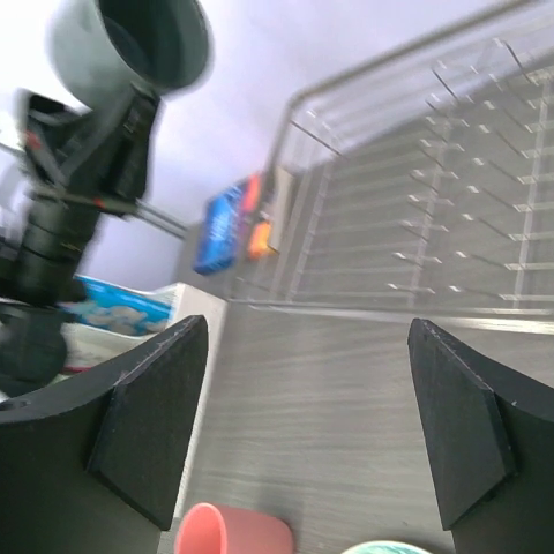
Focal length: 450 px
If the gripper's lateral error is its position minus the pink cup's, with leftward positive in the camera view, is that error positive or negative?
negative

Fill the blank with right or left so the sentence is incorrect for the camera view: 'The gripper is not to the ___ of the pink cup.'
right

